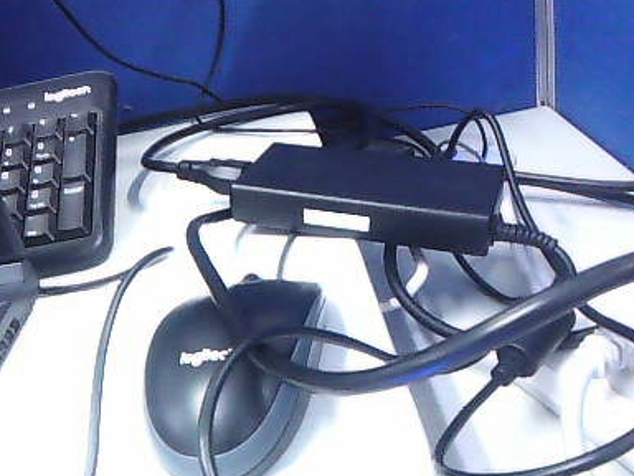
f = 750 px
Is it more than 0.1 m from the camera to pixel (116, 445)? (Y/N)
Y
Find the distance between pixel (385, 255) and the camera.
The camera is 35.6 cm from pixel (385, 255).
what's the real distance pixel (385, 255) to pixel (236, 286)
That's roughly 9.5 cm.
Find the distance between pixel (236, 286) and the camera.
28.6 cm.
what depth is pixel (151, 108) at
Depth: 58.9 cm.
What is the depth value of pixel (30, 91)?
Looks like 47.0 cm.
